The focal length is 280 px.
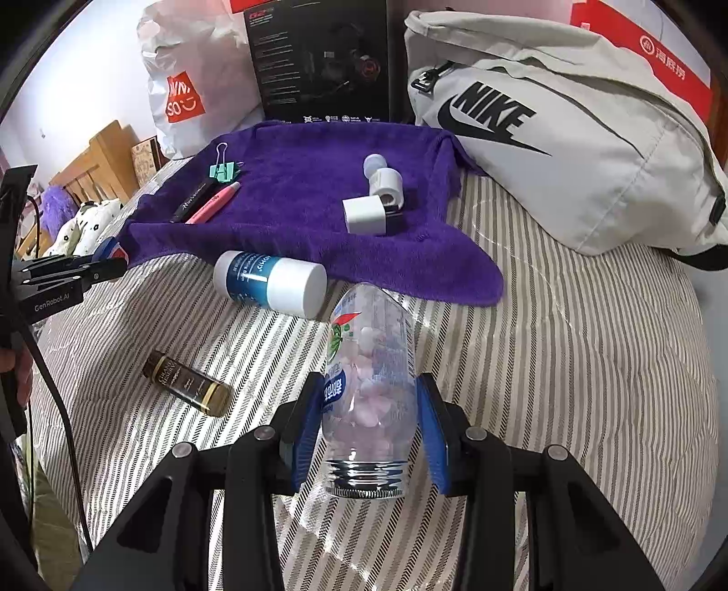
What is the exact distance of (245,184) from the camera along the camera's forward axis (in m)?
0.280

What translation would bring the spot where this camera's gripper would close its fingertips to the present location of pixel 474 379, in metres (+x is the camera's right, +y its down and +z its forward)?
(0.061, 0.005, 0.026)

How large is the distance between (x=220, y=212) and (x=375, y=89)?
0.842 feet

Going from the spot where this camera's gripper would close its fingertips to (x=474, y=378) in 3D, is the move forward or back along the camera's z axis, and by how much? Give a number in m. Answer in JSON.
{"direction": "forward", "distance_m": 0.026}

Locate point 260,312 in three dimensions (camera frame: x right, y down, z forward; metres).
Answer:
(-0.078, 0.002, 0.189)

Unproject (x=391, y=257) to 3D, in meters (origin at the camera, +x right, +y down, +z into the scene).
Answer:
(0.013, -0.031, 0.166)

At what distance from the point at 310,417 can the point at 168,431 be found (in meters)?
0.136

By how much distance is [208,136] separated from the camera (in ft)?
1.116

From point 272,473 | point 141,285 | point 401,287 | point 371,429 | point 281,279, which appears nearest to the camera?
point 272,473

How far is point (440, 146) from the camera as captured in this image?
25.2 centimetres

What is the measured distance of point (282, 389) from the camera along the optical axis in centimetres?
15.8

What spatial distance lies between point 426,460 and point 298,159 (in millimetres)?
333

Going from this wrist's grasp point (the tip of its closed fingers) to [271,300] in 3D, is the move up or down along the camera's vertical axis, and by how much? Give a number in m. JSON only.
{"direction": "up", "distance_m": 0.042}

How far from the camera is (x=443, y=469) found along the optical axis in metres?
0.067

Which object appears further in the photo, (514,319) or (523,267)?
(523,267)

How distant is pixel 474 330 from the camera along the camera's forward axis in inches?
6.74

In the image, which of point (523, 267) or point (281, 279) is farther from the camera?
point (523, 267)

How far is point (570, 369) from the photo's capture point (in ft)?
0.494

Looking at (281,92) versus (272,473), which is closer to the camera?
(272,473)

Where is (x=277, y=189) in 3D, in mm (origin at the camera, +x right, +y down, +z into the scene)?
(-97, -126, 264)

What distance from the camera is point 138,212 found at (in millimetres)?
228

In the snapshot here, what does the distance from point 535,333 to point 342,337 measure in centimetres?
13.8

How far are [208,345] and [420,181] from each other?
239 millimetres

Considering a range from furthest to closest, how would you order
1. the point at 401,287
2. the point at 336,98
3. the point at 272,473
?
the point at 336,98 > the point at 401,287 > the point at 272,473

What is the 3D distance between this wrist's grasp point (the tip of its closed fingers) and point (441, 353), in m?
0.057

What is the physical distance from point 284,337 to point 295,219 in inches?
4.46

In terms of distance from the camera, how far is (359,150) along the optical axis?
11.59 inches
